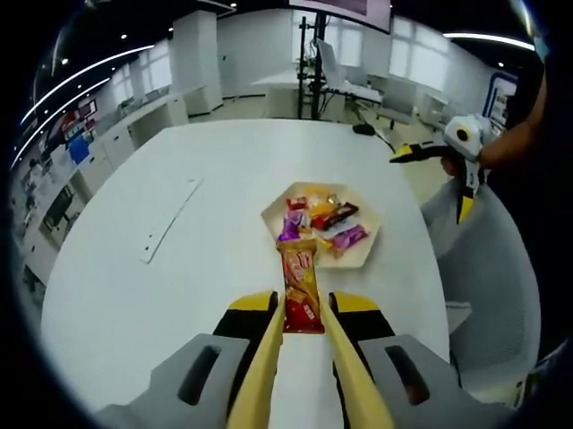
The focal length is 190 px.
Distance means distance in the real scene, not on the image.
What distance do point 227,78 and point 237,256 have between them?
4.916 metres

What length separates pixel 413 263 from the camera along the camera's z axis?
301 millimetres

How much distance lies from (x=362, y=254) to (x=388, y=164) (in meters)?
0.366

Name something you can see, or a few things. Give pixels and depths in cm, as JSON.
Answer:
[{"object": "thin white strip", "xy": [170, 219], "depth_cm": 36.8}, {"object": "cream hexagonal tray", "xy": [273, 217], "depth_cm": 35.9}, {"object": "oval white table", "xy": [196, 295], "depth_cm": 25.7}]

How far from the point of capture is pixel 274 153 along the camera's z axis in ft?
1.825

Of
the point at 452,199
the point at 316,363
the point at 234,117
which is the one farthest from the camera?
the point at 234,117

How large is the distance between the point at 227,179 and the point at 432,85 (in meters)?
5.122

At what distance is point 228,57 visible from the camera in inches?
122.89

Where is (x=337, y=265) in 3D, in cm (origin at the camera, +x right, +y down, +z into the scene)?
(5.8, 8.4, 28.4)

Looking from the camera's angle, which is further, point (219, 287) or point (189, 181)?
point (189, 181)

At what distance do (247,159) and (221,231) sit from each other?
26.6 centimetres

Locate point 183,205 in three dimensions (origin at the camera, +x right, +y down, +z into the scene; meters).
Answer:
(-0.285, -0.017, 0.401)

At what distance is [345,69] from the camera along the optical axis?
320.6 cm

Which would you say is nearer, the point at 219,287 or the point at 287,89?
the point at 219,287

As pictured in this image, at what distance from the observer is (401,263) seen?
30.3cm

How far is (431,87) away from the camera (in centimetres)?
296.4

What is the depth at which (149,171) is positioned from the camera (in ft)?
1.705

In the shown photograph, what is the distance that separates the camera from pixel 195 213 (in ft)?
1.260
